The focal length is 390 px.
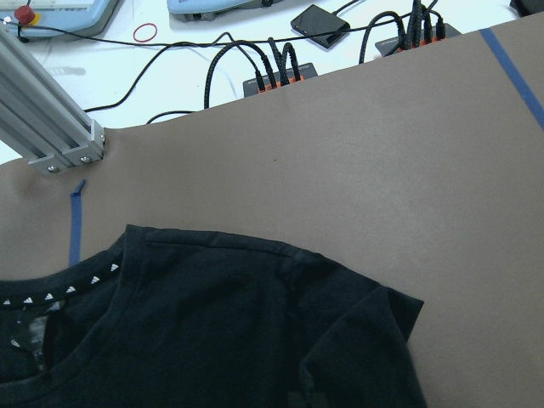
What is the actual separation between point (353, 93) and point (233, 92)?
21.6 centimetres

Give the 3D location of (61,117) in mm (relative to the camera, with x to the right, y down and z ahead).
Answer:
(-172, -69, 320)

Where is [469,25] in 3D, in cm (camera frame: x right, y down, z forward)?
(25.5, -23.1, 50.9)

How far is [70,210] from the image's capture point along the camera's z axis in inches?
14.03

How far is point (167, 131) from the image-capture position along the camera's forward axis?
377mm

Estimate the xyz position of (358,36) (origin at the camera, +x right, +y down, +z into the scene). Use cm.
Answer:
(11.5, -22.4, 53.0)

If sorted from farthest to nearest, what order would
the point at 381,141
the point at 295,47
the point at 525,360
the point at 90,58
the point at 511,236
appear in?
1. the point at 90,58
2. the point at 295,47
3. the point at 381,141
4. the point at 511,236
5. the point at 525,360

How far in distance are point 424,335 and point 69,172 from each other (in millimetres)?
335

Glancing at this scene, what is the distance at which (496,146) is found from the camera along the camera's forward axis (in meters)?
0.307

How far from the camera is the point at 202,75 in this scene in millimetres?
554

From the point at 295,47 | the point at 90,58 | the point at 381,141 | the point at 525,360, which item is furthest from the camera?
the point at 90,58

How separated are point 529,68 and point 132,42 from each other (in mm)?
540

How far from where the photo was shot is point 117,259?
0.321m

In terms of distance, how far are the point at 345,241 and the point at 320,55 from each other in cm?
32.4

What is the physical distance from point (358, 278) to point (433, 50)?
228 mm

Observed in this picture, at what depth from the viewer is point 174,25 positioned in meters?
0.615

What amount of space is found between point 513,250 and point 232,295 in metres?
0.200

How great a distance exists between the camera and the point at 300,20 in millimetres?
555

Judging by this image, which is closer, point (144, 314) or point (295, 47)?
point (144, 314)

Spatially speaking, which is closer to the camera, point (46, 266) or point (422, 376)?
point (422, 376)

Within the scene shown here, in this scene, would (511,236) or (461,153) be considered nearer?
(511,236)

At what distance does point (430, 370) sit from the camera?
247mm

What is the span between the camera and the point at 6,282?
0.332 m
